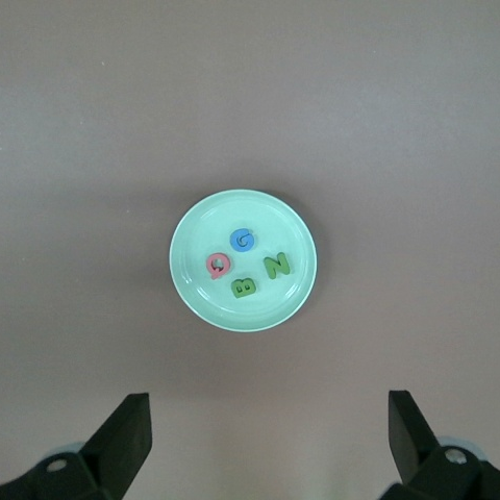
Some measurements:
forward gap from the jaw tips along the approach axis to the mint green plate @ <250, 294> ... 16 inches.
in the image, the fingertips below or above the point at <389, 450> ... Above.
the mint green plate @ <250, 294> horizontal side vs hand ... Left.
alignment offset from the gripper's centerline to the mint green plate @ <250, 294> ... Left by 2 inches, down by 2 inches.
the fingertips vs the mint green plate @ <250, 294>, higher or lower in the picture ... Lower.
